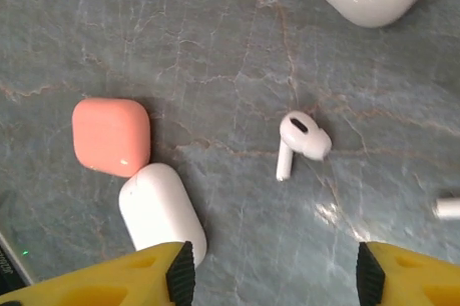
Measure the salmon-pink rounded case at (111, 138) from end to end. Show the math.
Real size ≈ 4.4 cm
Opposite edges: (111, 98), (111, 174)
Apparent size = 174 − 98 = 76 px
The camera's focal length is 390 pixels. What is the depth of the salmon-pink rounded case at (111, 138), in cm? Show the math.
Distance from the camera = focal length × real size / apparent size = 390 × 4.4 / 76 = 22.6 cm
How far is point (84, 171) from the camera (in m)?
0.272
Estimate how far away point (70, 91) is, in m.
0.274
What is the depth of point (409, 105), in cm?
14.5
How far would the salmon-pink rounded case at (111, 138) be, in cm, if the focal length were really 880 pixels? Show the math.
Distance from the camera = focal length × real size / apparent size = 880 × 4.4 / 76 = 50.9 cm
